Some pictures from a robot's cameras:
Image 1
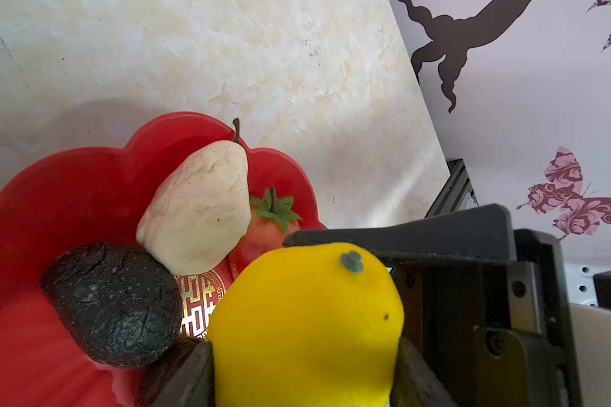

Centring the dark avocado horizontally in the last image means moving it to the right.
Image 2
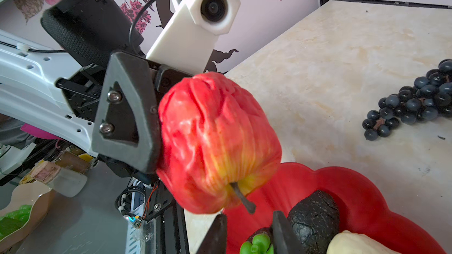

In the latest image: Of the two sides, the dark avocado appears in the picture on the right.
